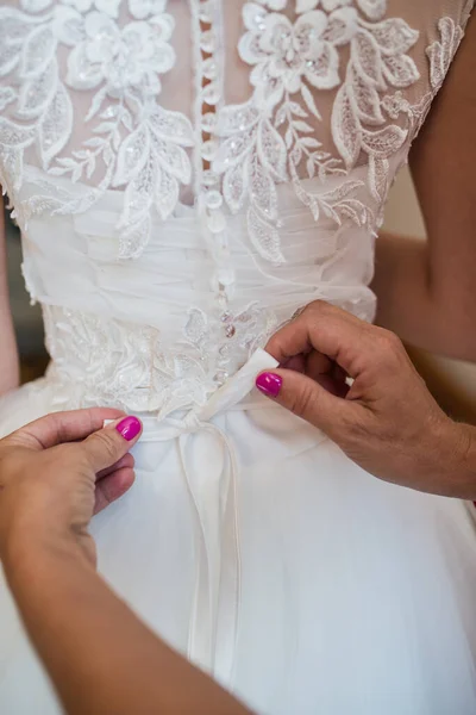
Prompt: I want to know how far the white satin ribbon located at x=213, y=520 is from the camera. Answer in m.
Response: 0.744

